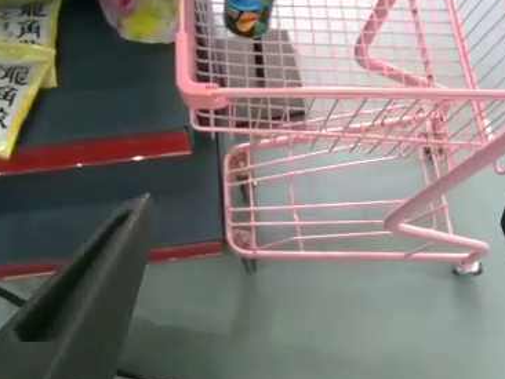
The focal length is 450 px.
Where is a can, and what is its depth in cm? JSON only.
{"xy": [243, 4], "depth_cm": 57.8}
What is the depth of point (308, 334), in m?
1.107
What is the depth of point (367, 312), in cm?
112.5
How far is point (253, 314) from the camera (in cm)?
111.4
